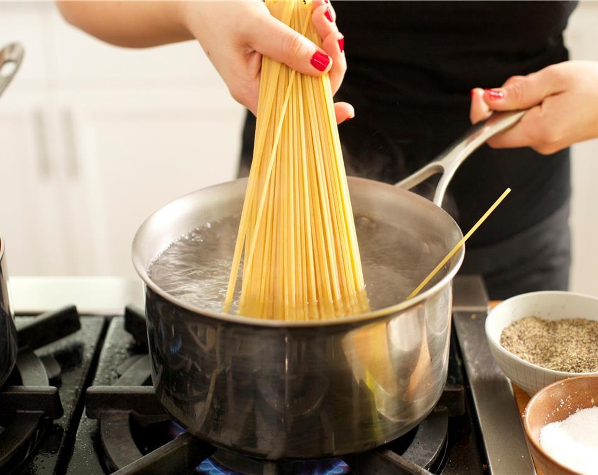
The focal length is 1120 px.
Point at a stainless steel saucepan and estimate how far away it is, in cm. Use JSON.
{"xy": [306, 356], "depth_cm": 70.0}
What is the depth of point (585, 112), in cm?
97.8
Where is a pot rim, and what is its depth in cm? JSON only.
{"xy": [303, 322], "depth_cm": 68.9}
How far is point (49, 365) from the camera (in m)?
0.89
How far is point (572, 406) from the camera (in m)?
0.77
